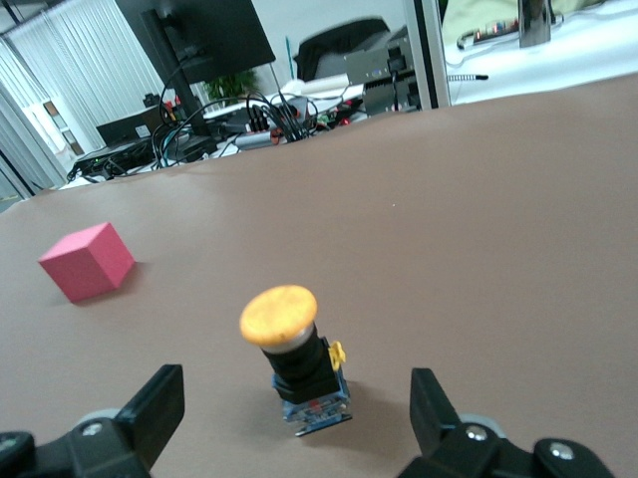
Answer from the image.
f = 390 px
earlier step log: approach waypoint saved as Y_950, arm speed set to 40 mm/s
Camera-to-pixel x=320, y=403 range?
about 20.2 centimeters
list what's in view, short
gripper fingers, yellow-topped button, pink cube, brown table, monitor, cables, plant, blinds
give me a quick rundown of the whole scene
Two black gripper fingers come in from the bottom edge over a brown tabletop. A yellow-capped push button with a black body and blue base stands between them, with a pink cube off to the left. Behind the table is a cluttered desk with a monitor, cables and electronics.
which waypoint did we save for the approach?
Y_950
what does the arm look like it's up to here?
probably reaching for or pressing the yellow-topped button
